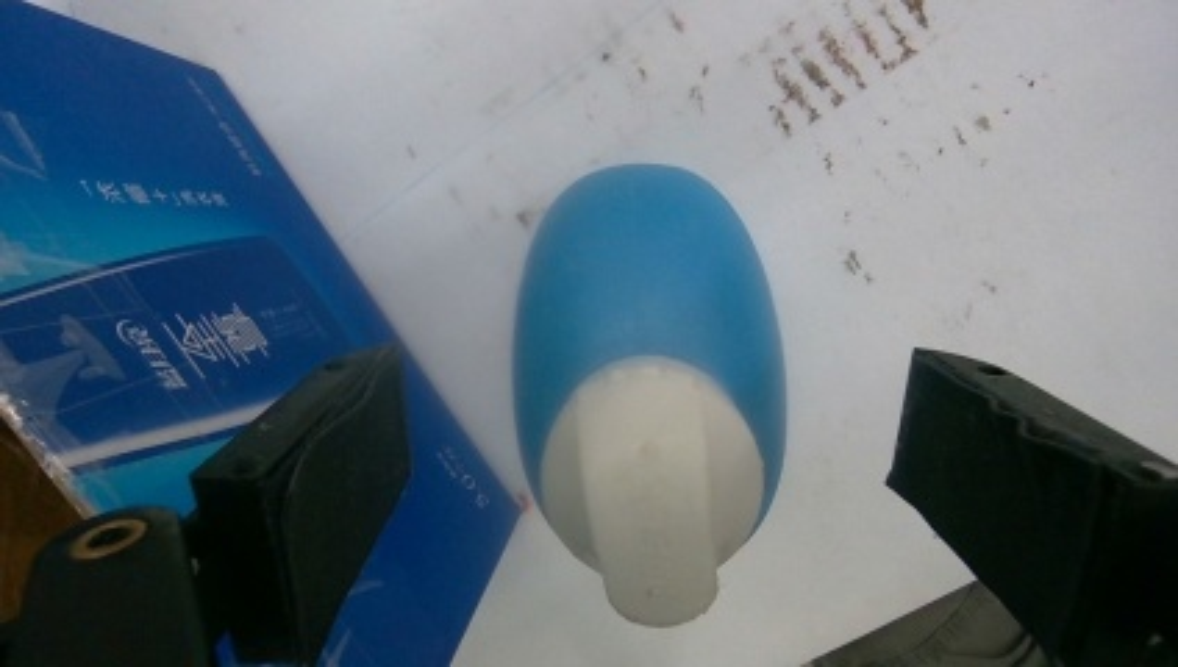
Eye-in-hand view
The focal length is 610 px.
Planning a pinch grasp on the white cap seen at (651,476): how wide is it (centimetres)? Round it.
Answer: 3
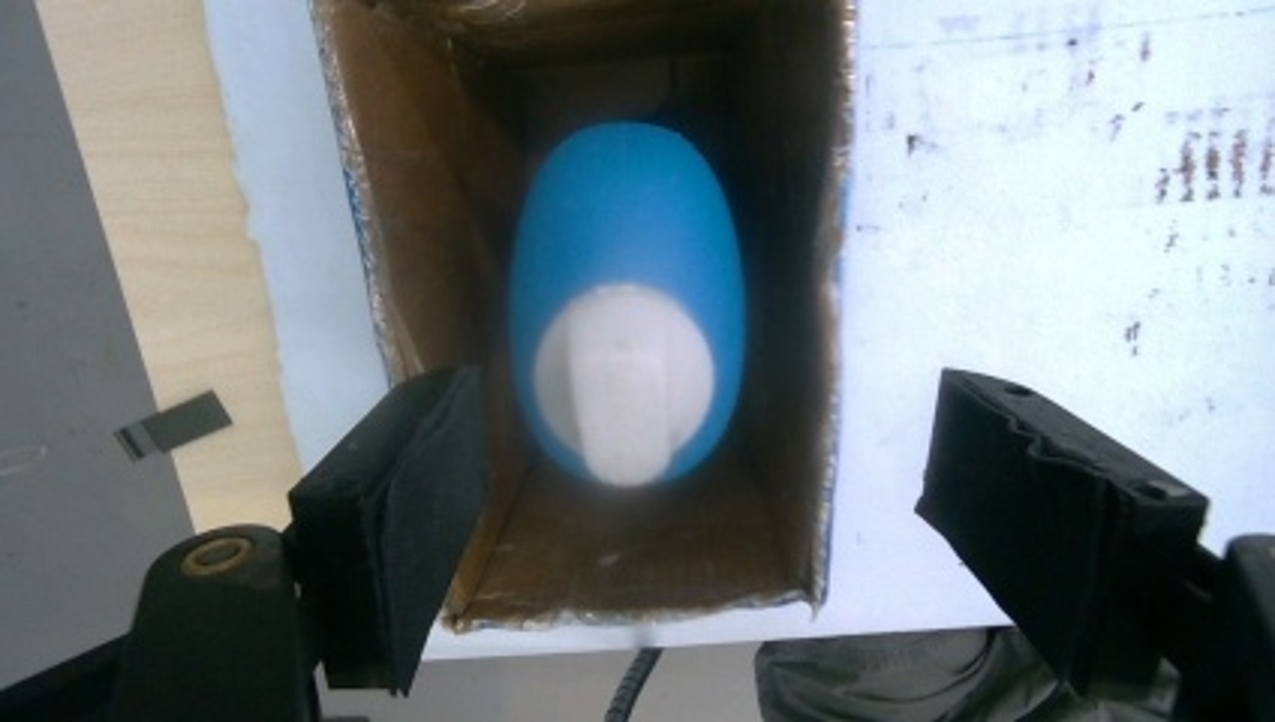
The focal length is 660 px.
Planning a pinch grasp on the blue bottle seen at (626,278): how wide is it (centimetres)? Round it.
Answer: 5
